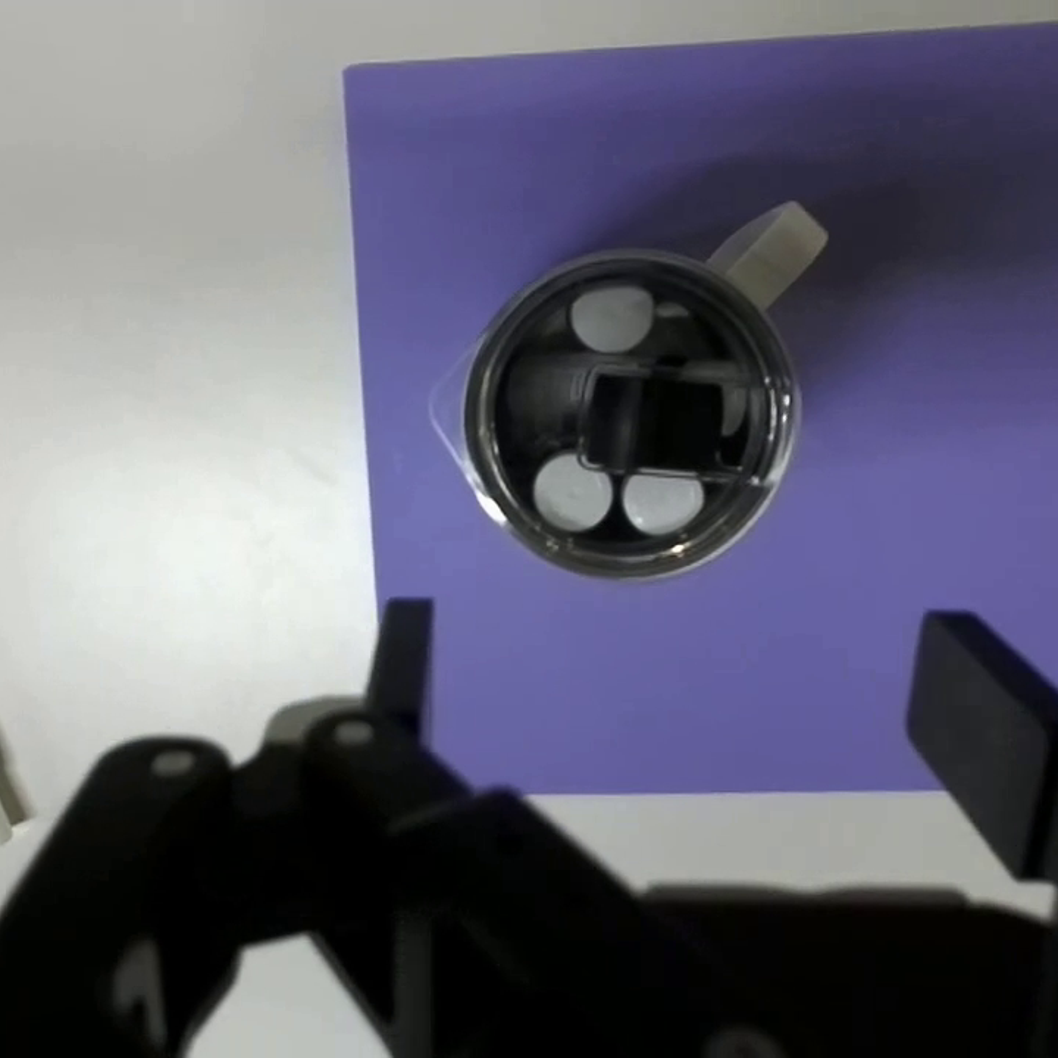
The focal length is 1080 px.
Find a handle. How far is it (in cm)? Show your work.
Pixel: (775, 254)
Edges: (736, 285), (806, 212)
Size in pixels = sqrt((806 - 736)^2 + (285 - 212)^2) = 101 px
Real size: about 2.8 cm
Distance = focal length * real size / size in pixels = 1080 * 2.8 / 101 = 29.9 cm
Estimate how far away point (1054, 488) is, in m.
0.368
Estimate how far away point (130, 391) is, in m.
0.379
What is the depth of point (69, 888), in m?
0.093
